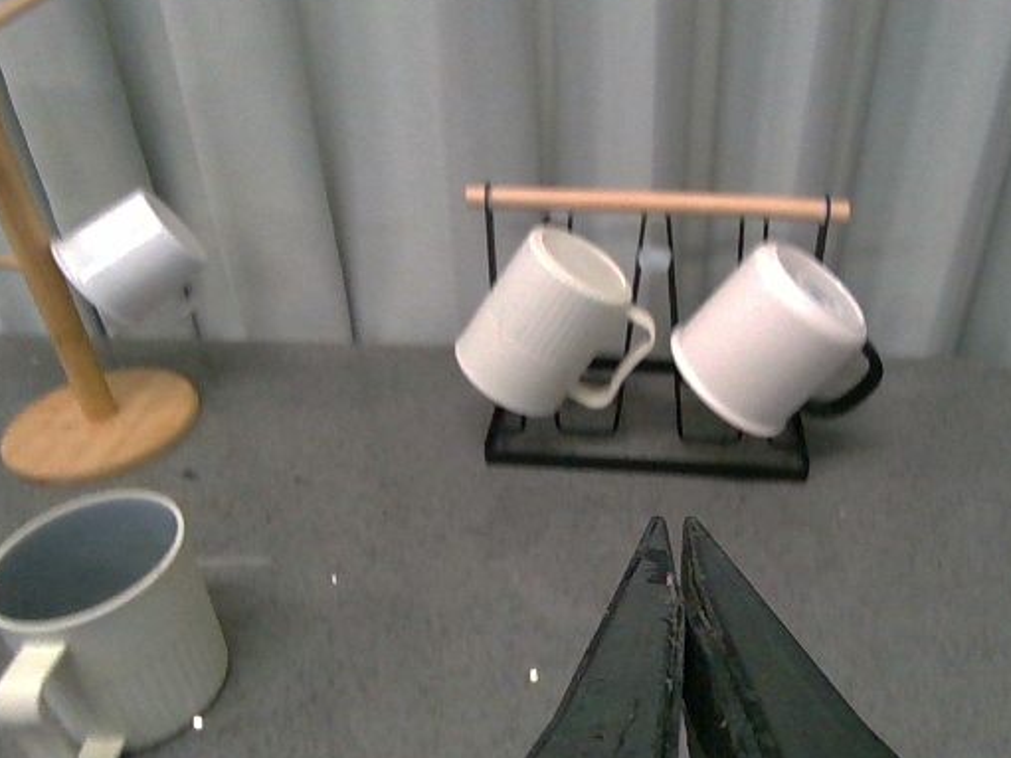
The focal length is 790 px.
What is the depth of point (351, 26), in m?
0.565
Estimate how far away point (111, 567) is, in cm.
38.3
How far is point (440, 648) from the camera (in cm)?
42.0
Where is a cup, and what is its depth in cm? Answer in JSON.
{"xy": [97, 618], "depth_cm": 31.9}
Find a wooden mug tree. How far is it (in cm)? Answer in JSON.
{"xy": [115, 420], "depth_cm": 58.1}
